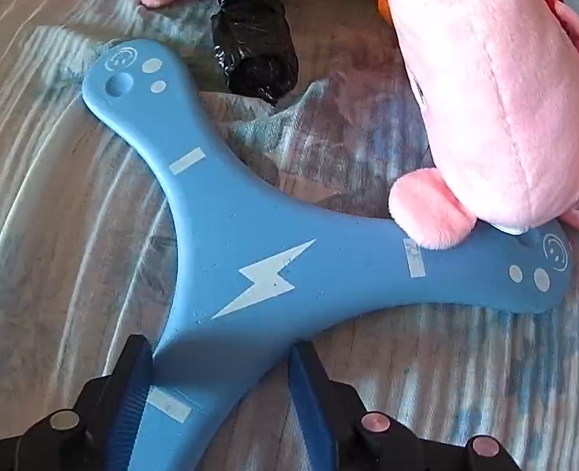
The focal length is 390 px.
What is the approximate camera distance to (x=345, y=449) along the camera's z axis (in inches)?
2.98

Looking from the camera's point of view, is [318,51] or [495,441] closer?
[495,441]

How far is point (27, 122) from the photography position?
16.3 cm

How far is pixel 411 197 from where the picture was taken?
0.142m

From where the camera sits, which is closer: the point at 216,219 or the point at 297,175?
the point at 216,219

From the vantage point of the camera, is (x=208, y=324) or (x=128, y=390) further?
(x=208, y=324)

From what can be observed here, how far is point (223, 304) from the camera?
0.126 metres

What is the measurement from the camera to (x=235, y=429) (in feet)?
0.385

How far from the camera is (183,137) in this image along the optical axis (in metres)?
0.154

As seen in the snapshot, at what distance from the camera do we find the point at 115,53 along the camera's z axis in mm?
175

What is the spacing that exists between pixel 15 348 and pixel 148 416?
6.3cm

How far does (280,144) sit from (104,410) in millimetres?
130

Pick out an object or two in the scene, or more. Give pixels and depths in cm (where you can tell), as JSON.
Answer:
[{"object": "blue three-armed boomerang", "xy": [237, 277], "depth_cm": 13.0}, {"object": "folded black umbrella", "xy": [256, 38], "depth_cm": 16.9}, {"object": "pink pig plush", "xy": [495, 101]}]

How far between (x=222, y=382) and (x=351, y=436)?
5.3cm

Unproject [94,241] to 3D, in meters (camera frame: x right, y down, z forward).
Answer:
(-0.077, 0.002, 0.140)

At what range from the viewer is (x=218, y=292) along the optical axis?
5.00 inches

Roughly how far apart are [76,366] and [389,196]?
0.135 metres

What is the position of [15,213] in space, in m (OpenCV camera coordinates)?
(-0.120, -0.011, 0.140)
